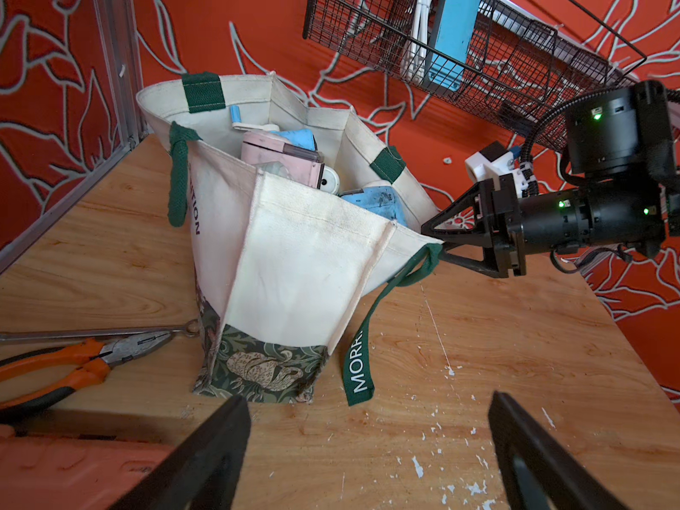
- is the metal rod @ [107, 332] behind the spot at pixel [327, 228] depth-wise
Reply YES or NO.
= YES.
